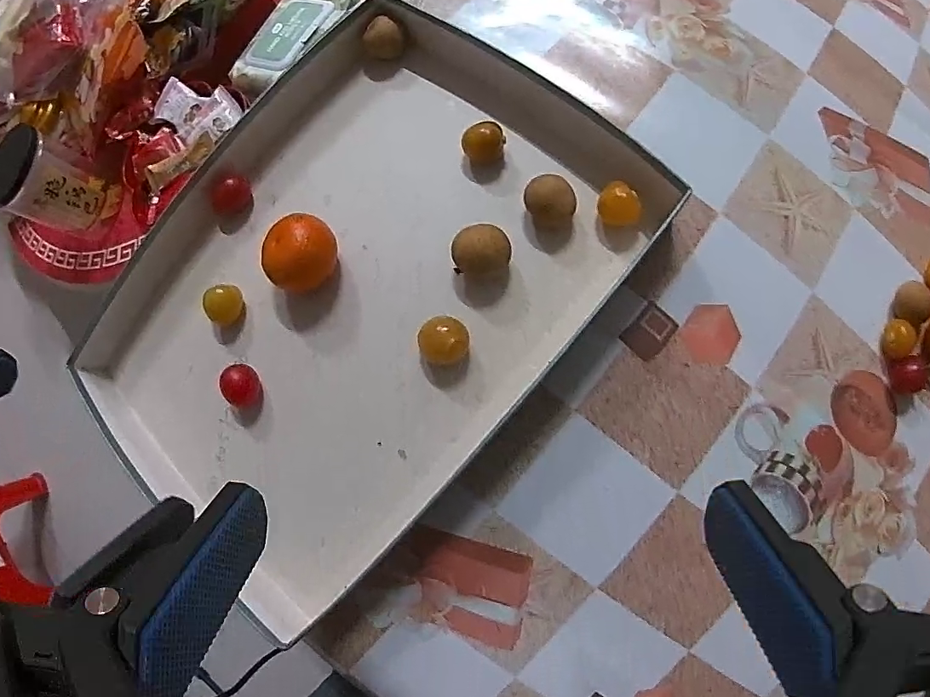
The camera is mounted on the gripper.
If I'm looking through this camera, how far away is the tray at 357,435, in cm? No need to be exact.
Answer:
25cm
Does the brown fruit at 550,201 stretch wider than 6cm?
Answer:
no
